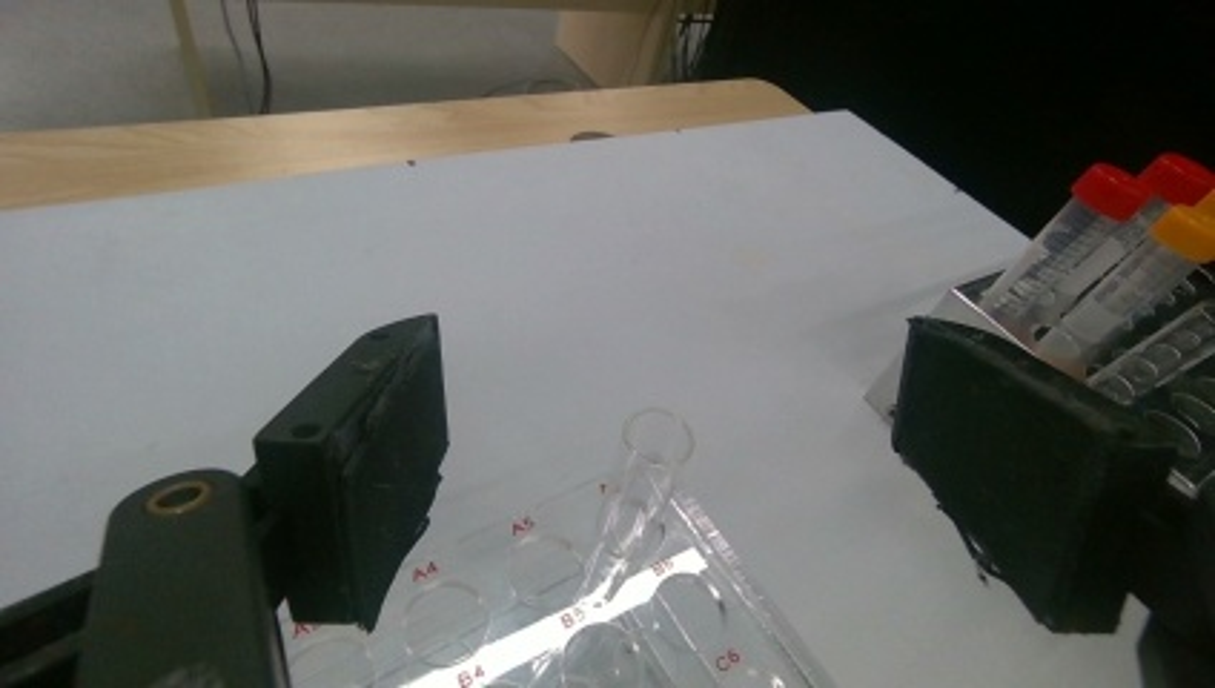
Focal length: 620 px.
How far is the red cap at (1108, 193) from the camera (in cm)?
20.2
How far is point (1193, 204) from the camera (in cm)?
23.0
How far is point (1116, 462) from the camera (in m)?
0.069
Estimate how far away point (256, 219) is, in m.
0.302
